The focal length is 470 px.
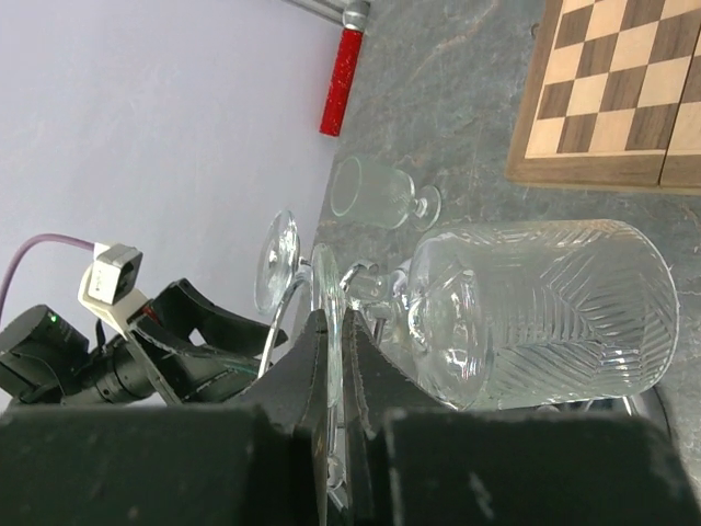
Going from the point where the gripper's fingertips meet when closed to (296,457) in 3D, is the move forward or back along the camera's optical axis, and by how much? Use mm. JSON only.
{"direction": "back", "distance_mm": 102}

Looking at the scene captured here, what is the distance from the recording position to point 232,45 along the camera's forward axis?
0.79m

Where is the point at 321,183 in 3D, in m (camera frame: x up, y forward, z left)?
(0.152, 0.908, 0.056)

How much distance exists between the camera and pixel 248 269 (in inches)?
34.56

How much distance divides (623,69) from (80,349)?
50.3 centimetres

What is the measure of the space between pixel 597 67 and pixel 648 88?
0.169ft

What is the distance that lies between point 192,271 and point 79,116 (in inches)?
11.77

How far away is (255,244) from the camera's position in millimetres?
875

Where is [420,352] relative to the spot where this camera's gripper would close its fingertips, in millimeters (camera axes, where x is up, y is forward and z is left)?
(-12, 9, -27)

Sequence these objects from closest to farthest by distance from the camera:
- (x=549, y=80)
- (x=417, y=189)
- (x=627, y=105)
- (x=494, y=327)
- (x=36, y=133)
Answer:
(x=494, y=327), (x=627, y=105), (x=549, y=80), (x=417, y=189), (x=36, y=133)

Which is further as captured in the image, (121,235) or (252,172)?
(252,172)

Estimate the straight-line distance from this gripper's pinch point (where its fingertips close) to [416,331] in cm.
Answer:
2.9

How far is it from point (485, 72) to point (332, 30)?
44.1 cm

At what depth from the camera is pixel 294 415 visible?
71 mm

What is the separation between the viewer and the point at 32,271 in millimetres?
725

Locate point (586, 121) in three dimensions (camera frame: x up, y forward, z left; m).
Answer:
(0.111, 0.371, -0.184)

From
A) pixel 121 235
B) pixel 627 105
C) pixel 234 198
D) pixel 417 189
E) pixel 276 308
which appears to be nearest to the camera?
pixel 276 308

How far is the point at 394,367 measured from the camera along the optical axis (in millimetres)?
96

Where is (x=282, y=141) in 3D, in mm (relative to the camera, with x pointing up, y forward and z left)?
(220, 859, 125)

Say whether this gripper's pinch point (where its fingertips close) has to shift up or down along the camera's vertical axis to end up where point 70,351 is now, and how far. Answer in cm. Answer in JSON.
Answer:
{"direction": "down", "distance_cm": 6.1}

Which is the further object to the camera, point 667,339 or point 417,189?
point 417,189

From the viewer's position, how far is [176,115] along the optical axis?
2.534ft

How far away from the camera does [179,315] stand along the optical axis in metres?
0.45

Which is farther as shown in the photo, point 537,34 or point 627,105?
point 537,34

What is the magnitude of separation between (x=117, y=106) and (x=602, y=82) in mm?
678

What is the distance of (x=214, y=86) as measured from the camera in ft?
2.59

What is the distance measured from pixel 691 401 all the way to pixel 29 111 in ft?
2.78
